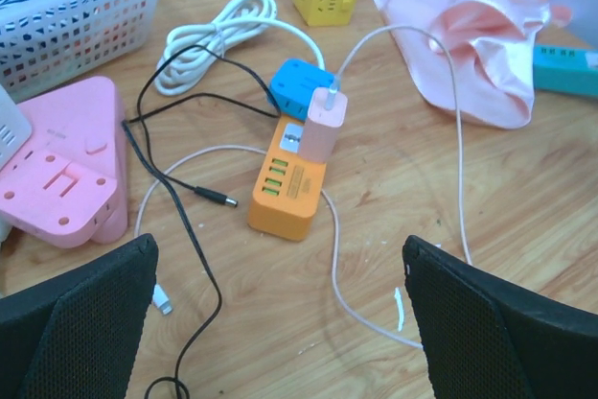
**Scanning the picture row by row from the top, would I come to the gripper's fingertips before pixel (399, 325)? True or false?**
true

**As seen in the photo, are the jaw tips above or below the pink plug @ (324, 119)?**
below

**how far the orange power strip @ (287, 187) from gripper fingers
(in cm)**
16.4

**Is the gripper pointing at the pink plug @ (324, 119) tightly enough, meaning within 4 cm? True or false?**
false

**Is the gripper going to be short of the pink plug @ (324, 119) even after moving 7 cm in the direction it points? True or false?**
true

